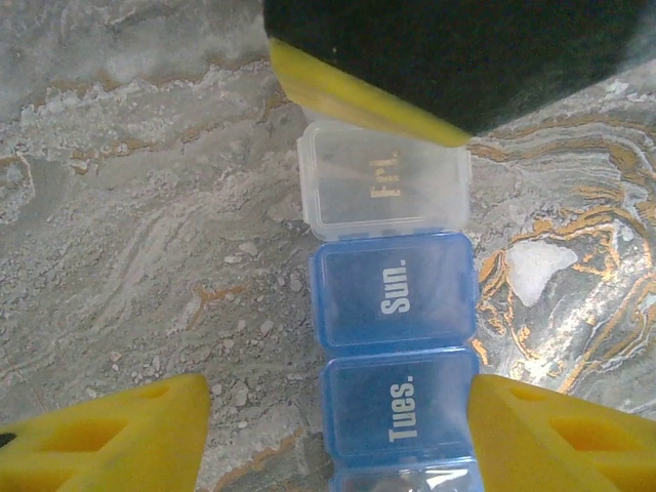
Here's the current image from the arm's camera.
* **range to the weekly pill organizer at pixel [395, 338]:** 9.9 centimetres.
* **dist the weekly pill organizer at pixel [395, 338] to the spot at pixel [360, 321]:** 1.0 centimetres.
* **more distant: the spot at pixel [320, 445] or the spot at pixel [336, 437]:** The spot at pixel [320, 445].
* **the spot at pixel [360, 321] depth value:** 9.8 centimetres.
